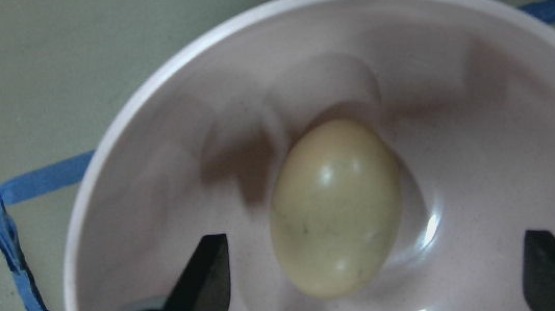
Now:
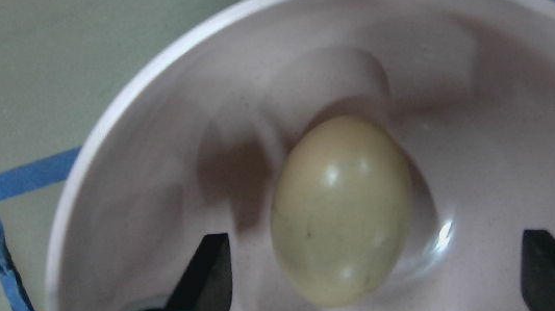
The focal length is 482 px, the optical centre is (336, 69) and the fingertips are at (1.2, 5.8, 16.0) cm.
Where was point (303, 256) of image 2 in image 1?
[300, 251]
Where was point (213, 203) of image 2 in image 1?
[216, 201]
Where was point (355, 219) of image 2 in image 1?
[348, 216]
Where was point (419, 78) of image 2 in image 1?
[407, 83]
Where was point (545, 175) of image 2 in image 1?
[526, 173]
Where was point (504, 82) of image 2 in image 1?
[486, 88]
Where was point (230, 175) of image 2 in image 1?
[232, 174]
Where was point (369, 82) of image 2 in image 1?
[361, 88]
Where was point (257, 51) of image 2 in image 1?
[256, 59]
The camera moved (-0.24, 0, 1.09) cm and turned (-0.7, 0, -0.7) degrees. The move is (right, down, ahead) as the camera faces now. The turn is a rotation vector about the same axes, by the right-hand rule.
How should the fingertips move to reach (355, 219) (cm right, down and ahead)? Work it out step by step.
In image 1: (348, 216)
Lens distortion: small, but the point shifts too little to triangulate reliably
Depth by eye ~ 13.9 cm
Right of the camera = (x - centre x) * depth / focal length = (355 - 336) * 13.9 / 482 = 0.5 cm
Down from the camera = (y - centre y) * depth / focal length = (219 - 69) * 13.9 / 482 = 4.3 cm
Offset = (right, down, depth) - fingertips = (0.5, 4.3, 13.9) - (1.2, 5.8, 16.0) = (-0.7, -1.5, -2.1) cm
Would the fingertips close on that exact spot? maybe
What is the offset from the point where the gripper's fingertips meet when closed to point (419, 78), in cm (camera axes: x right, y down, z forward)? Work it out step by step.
In image 1: (407, 83)
Lens distortion: small
Corrected for the turn = (407, 83) rotated by (0.7, 0, 0.7) degrees = (407, 78)
Parallax in x = 407 - 419 = -12 px
Pixels from centre = 407 - 336 = 71 px
Depth = (focal length * move right - pixels from centre * move ahead) / parallax = (482 * (-0.24) - 71 * 1.09) / (-12) = (-115.68 - 77.39) / (-12) = -193.07 / (-12) = 16.1 cm
Right of the camera = (x - centre x) * depth / focal length = (419 - 336) * 16.1 / 482 = 2.8 cm
Down from the camera = (y - centre y) * depth / focal length = (78 - 69) * 16.1 / 482 = 0.3 cm
Offset = (right, down, depth) - fingertips = (2.8, 0.3, 16.1) - (1.2, 5.8, 16.0) = (1.6, -5.5, 0.1) cm
Would the fingertips close on that exact spot? no
